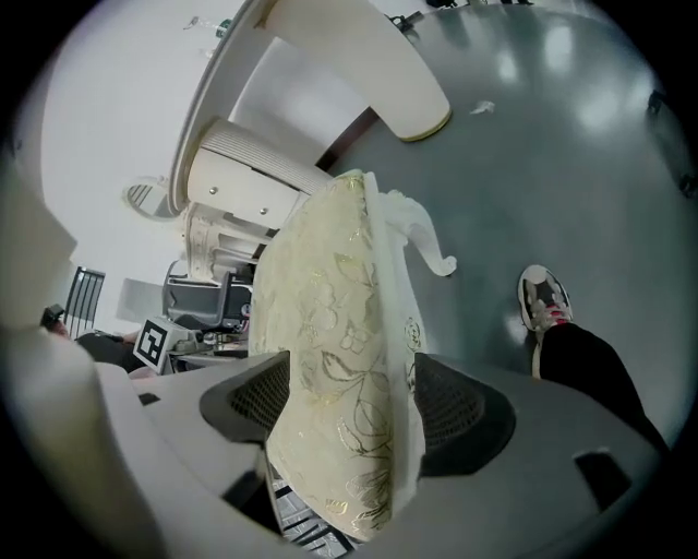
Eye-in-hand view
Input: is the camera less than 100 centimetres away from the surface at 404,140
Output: Yes.
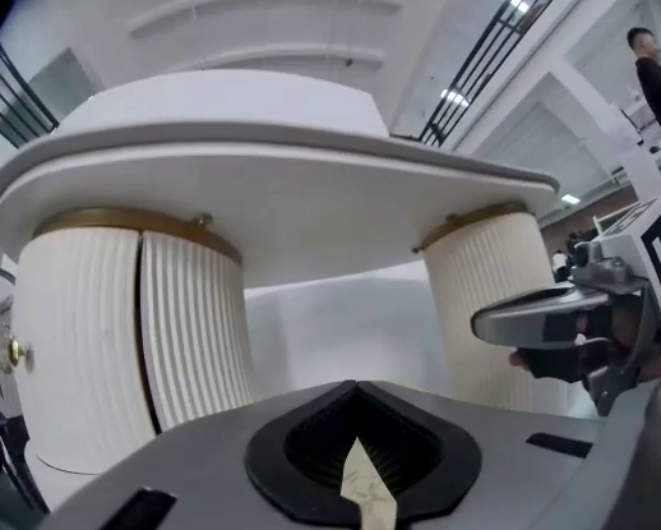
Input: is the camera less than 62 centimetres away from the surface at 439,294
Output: Yes.
